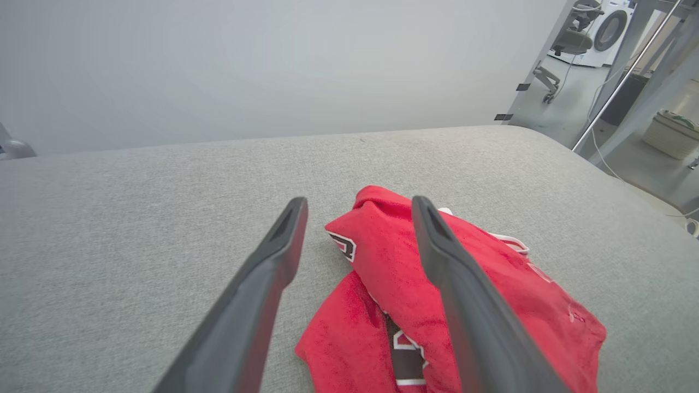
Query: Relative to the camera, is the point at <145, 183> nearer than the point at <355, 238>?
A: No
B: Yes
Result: A: No
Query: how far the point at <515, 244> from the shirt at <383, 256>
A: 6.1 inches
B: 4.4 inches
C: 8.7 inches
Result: A: 6.1 inches
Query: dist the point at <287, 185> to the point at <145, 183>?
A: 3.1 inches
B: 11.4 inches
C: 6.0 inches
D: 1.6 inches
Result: C: 6.0 inches
